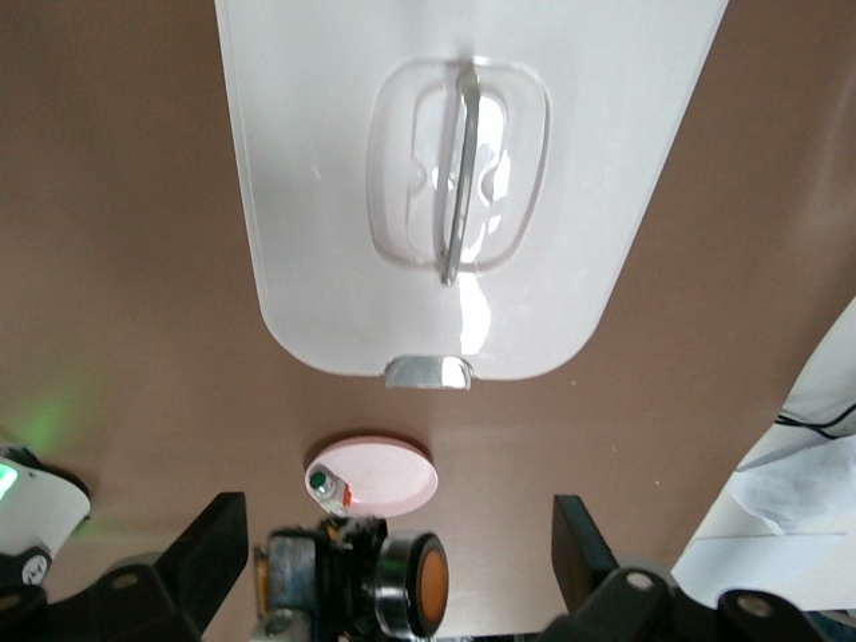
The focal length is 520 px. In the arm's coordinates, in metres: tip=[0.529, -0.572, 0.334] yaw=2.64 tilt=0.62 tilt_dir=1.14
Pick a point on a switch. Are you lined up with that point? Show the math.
Switch: at (413, 587)
Going straight down, the gripper lands at: (395, 225)
Gap right in the picture ≈ 0.002 m
Gap up in the picture ≈ -0.054 m
Picture right, in the arm's axes = (cos(yaw), sin(yaw)) = (cos(2.64), sin(2.64)) = (-0.877, 0.481)
Picture up, in the arm's axes = (-sin(yaw), cos(yaw)) = (-0.481, -0.877)
Move = gap right · picture right + gap up · picture up = 0.002 · (-0.877, 0.481) + (-0.054) · (-0.481, -0.877) = (0.024, 0.048) m
Target = tip + move = (0.529, -0.572) + (0.024, 0.048) = (0.553, -0.524) m
Length of the move = √(0.024² + 0.048²) = 0.054 m
Lined up (within 0.02 m)? 0.054 ≥ 0.02, so no
